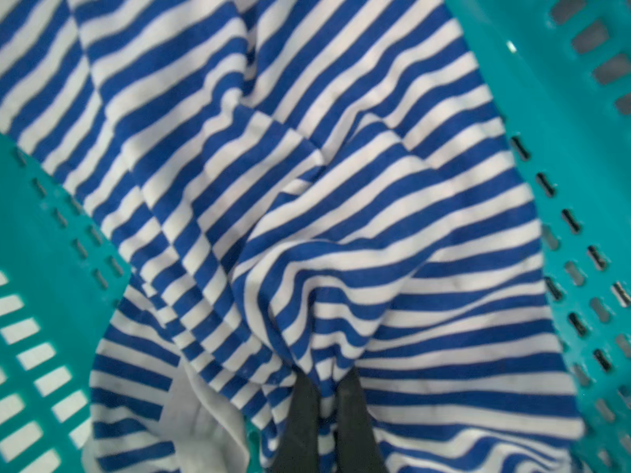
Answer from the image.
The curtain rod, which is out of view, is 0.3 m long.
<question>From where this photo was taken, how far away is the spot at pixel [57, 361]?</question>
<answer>roughly 0.120 m</answer>
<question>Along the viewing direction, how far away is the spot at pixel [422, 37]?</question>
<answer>roughly 0.079 m</answer>
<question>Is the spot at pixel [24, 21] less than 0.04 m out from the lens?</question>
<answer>no</answer>
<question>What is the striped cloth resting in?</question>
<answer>A teal plastic basket with holes.</answer>
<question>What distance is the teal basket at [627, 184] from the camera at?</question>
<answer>roughly 0.086 m</answer>
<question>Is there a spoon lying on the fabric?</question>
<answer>No, there isn't.</answer>
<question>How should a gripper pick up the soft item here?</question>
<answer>Pinch a fold and lift gently.</answer>
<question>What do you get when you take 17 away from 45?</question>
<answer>Taking 17 away from 45 leaves 28.</answer>
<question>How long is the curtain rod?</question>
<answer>The curtain rod is 0.3 m long.</answer>
